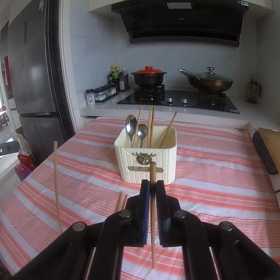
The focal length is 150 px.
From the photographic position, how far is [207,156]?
0.50 meters

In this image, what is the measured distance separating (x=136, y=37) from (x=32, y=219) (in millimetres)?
1325

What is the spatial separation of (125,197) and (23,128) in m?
1.65

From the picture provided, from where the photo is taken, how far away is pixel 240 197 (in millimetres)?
329

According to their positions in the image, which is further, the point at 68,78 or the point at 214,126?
the point at 68,78

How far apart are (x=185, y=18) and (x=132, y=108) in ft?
2.55

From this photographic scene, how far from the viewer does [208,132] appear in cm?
65.4

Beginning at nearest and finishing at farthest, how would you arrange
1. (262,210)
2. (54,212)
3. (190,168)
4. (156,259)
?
(156,259) → (262,210) → (54,212) → (190,168)

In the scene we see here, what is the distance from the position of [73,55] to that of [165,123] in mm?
736

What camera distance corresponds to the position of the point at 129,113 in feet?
2.76

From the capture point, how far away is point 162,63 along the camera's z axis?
116.9 centimetres

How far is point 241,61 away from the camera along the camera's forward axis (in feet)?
2.94

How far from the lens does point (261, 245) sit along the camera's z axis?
0.19 meters

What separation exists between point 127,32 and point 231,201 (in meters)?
1.28

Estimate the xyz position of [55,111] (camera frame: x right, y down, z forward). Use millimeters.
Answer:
(-631, -211, 982)

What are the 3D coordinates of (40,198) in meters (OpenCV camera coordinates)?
(-0.329, 0.184, 0.386)

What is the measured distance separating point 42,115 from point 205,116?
1.22m

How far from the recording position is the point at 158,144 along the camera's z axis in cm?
47.0

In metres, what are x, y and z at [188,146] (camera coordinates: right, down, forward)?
(0.192, 0.023, 0.574)

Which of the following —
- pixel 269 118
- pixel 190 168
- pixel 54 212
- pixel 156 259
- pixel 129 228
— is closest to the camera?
pixel 129 228

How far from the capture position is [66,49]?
2.366 feet

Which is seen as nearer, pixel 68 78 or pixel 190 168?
pixel 190 168

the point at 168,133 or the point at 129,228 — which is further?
the point at 168,133
